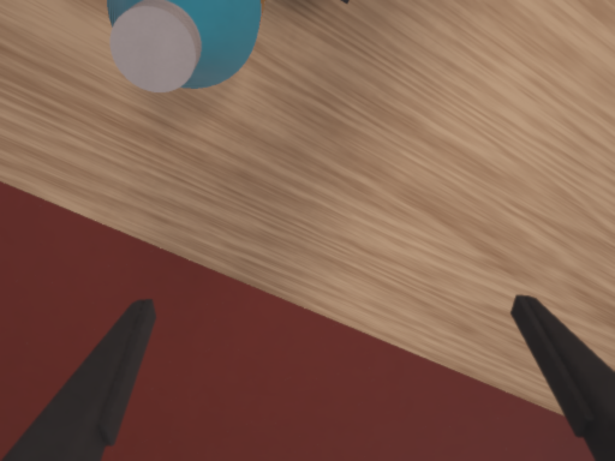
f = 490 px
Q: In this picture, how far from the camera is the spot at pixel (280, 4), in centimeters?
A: 34.9
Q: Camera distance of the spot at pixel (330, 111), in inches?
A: 15.6
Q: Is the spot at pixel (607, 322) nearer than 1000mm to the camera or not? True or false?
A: true
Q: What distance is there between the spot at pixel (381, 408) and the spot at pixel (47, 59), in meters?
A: 1.769
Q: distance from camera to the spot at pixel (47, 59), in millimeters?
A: 367
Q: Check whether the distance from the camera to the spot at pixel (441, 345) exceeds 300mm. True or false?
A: true
